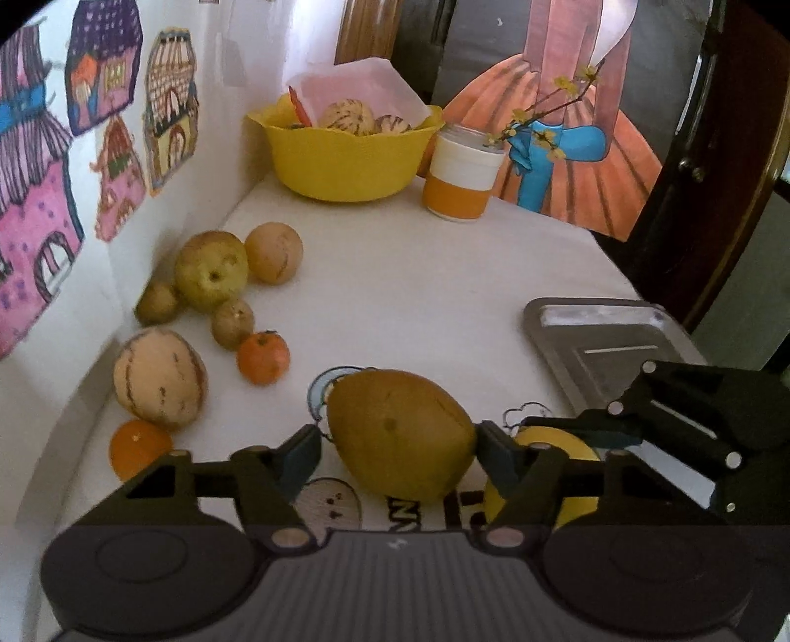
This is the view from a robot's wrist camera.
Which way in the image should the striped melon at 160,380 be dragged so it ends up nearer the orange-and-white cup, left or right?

right

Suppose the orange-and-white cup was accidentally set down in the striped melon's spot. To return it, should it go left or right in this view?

right

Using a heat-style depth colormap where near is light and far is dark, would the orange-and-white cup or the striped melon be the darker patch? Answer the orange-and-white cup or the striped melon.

the orange-and-white cup

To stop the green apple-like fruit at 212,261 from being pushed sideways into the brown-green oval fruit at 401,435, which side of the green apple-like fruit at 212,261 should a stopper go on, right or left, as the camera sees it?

right

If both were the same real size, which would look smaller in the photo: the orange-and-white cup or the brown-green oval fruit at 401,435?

the orange-and-white cup

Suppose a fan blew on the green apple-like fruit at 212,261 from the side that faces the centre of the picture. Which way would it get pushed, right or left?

left

